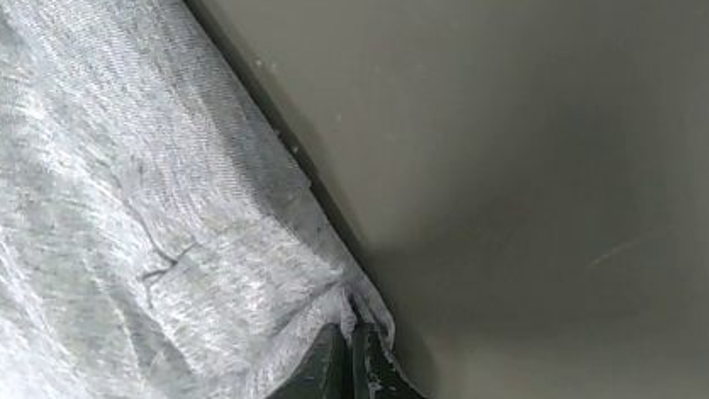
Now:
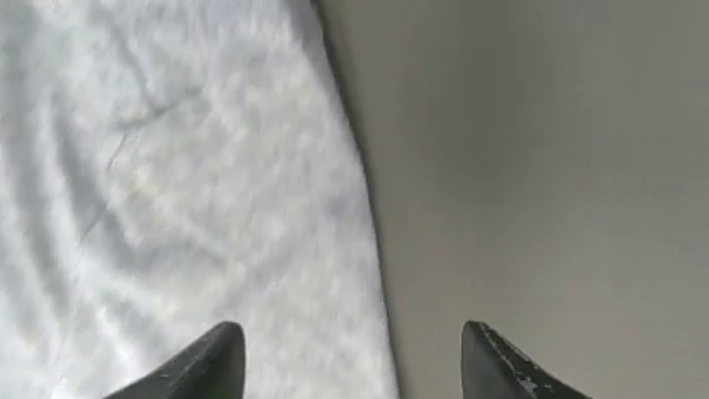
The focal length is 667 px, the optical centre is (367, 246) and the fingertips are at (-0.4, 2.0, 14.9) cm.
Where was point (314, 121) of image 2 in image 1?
[322, 279]
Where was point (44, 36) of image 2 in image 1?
[59, 183]
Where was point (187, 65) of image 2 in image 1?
[180, 223]
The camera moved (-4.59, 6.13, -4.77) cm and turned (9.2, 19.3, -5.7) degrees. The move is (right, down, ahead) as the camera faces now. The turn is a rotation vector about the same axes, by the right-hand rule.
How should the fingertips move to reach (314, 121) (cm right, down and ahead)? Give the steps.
In image 1: (322, 279)
Lens distortion: small
Without the rotation = (322, 279) rotated by (-9.2, -19.3, 5.7) degrees = (68, 379)
Disparity in y = 379 - 121 = 258 px
Pixels from centre = 379 - 246 = 133 px
Depth = (focal length · move down - pixels from centre · move ahead) / disparity = (667 · 6.13 - 133 · (-4.77)) / 258 = (4088.71 - (-634.41)) / 258 = 4723.12 / 258 = 18.3 cm
Right of the camera = (x - centre x) · depth / focal length = (314 - 367) · 18.3 / 667 = -1.5 cm
Down from the camera = (y - centre y) · depth / focal length = (121 - 246) · 18.3 / 667 = -3.4 cm
From the fingertips = (right, down, depth) - fingertips = (-1.5, -3.4, 18.3) - (-0.4, 2.0, 14.9) = (-1.1, -5.4, 3.4) cm
Between the fingers? no
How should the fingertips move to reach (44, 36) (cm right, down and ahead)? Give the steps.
In image 1: (59, 183)
Lens distortion: small
Without the rotation = (59, 183) rotated by (-9.2, -19.3, 5.7) degrees = (-270, 238)
Disparity in x = -270 - 44 = -314 px
Pixels from centre = -270 - 367 = -637 px
Depth = (focal length · move right - pixels from centre · move ahead) / disparity = (667 · (-4.59) - (-637) · (-4.77)) / (-314) = (-3061.53 - 3038.49) / (-314) = -6100.02 / (-314) = 19.4 cm
Right of the camera = (x - centre x) · depth / focal length = (44 - 367) · 19.4 / 667 = -9.4 cm
Down from the camera = (y - centre y) · depth / focal length = (36 - 246) · 19.4 / 667 = -6.1 cm
From the fingertips = (right, down, depth) - fingertips = (-9.4, -6.1, 19.4) - (-0.4, 2.0, 14.9) = (-9.0, -8.1, 4.5) cm
Between the fingers? no
